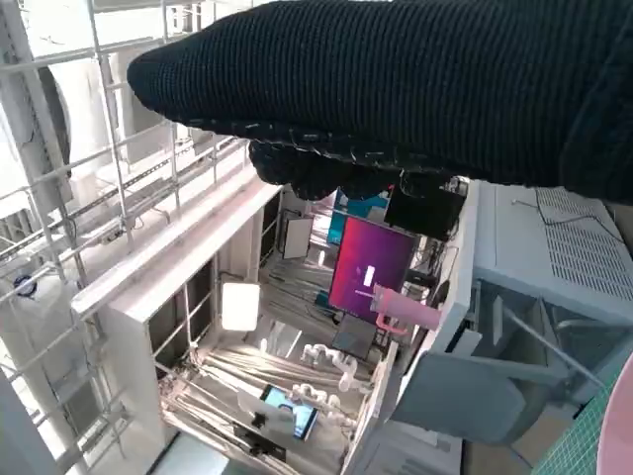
(1) The point at (559, 97) — depth in metres? No need to be exact. Leave out the unit.
Solution: 0.05
(2) What's the depth of the point at (330, 75) in this frame in metres? No need to be exact. Leave out the unit.
Solution: 0.07
(3) How far into the scene is the point at (304, 86), counting from the camera in metres? No need to be exact. Leave out the unit.
Solution: 0.07
(4) What is the distance between the point at (330, 75) and the point at (199, 52), measured point to point in metres? No need to be exact. Leave out the unit.
Solution: 0.03
